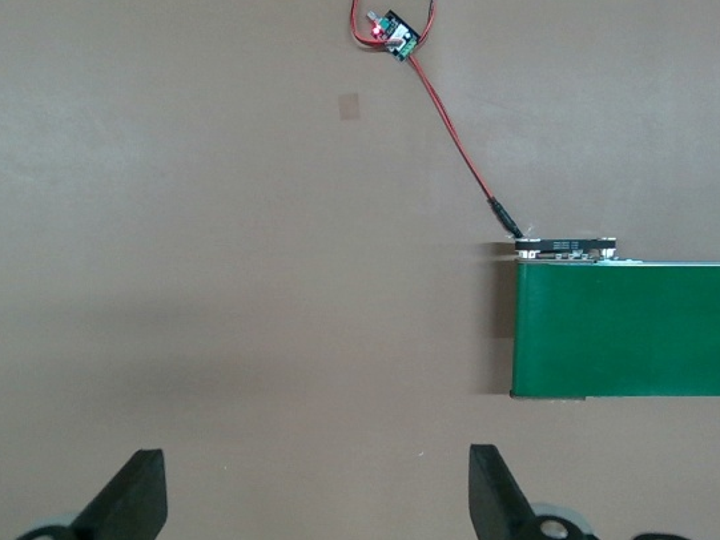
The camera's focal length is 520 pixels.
The actual distance between pixel [379, 205] and pixel [19, 242] is close to 0.441m.
From the viewpoint of this photo, pixel [328, 329] is 0.637m away.
The camera sees pixel [115, 47] at a depth of 0.590m.
From the lens, pixel [342, 65] is about 0.596m away.
Relative to the camera, pixel [603, 85] sits at a depth of 0.602m.
